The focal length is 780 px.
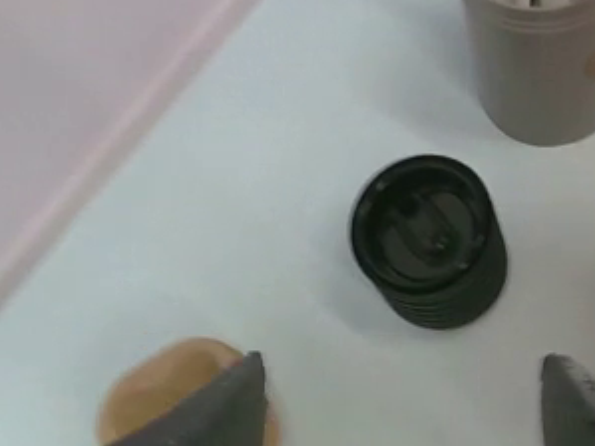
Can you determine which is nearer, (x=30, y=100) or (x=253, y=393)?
(x=253, y=393)

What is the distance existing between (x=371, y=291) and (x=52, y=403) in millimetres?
255

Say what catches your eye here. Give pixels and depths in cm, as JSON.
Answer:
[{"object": "small black lidded cup", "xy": [428, 239], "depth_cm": 47.4}]

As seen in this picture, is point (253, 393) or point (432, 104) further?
point (432, 104)

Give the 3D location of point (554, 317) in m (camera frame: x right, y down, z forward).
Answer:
(0.171, 0.063, 0.500)

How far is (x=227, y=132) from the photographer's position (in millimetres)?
646

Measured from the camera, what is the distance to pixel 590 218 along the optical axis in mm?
517

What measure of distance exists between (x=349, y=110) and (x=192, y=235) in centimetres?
15.6

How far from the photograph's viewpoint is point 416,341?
1.724 feet

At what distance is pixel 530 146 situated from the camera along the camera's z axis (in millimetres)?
552

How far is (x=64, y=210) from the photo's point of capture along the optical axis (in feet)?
2.21

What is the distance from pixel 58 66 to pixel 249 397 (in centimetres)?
53.1

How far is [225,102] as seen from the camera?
65.8 cm

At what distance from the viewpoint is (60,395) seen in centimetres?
60.3

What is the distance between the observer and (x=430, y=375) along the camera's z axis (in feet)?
1.68

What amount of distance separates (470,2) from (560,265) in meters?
0.18

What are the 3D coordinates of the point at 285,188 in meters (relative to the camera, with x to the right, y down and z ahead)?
(-0.007, -0.026, 0.607)

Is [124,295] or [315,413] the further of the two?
[124,295]
